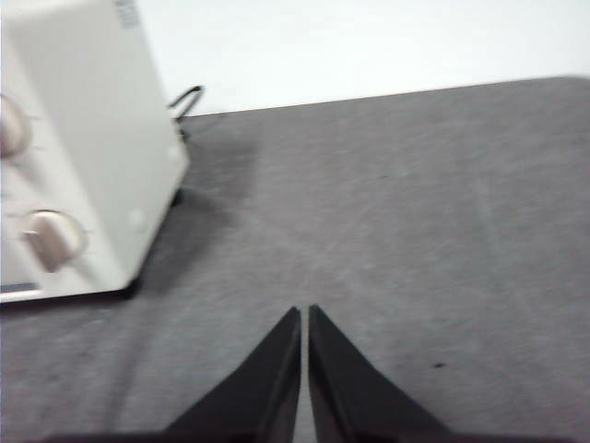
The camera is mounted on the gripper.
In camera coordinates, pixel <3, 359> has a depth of 29 centimeters.
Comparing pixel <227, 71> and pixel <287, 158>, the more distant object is pixel <227, 71>.
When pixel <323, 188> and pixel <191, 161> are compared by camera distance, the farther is pixel <191, 161>.
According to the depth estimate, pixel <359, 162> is 48 centimeters from the camera.
